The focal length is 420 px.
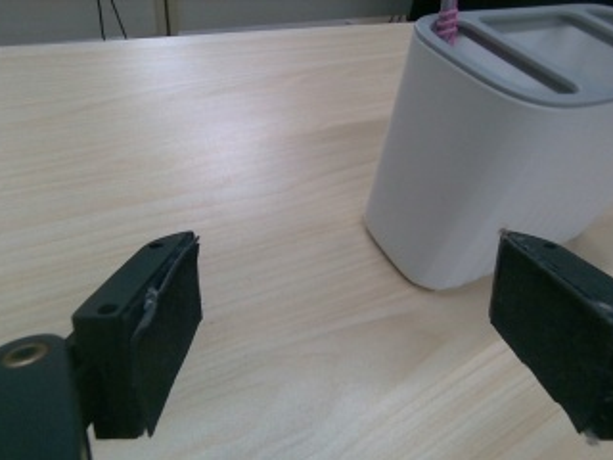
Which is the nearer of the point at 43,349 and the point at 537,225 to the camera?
the point at 43,349

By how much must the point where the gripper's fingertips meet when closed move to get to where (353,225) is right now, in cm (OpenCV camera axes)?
(1.8, -1.0, 13.0)

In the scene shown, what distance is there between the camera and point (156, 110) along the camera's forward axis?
0.982ft

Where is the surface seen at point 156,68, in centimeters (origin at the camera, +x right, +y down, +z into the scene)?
(-12.4, -13.4, 34.2)

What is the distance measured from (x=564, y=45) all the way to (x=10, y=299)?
30.2cm

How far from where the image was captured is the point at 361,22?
6.291ft

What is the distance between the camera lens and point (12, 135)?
0.258 meters

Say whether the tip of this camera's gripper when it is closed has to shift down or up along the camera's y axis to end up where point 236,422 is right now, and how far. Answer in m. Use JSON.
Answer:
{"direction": "down", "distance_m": 0.067}

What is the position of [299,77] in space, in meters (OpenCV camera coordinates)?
(-0.006, -0.133, 0.364)

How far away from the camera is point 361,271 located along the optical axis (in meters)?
0.220

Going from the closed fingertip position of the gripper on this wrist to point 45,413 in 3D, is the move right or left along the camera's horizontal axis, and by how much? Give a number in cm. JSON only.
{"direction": "left", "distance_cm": 4.2}

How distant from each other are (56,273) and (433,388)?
0.180 meters

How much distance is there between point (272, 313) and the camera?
195 mm

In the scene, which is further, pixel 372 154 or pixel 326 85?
pixel 326 85

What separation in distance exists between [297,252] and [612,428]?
0.548 feet

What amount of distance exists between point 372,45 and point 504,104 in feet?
1.112

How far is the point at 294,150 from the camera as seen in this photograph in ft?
0.942

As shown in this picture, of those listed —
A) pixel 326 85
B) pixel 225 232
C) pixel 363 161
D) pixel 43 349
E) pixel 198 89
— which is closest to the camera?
pixel 43 349

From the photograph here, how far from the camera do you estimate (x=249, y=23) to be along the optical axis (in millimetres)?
1464

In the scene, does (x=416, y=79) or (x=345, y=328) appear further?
(x=345, y=328)

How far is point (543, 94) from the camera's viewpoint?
0.445 feet

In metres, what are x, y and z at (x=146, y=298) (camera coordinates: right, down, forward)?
(-0.028, 0.012, 0.073)

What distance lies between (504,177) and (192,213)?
0.520 ft

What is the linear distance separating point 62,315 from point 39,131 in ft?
0.482

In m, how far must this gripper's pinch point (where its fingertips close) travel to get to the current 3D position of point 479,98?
0.080

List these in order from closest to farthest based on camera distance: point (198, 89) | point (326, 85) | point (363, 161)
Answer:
point (363, 161)
point (198, 89)
point (326, 85)

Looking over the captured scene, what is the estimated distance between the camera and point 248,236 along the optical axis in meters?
0.226
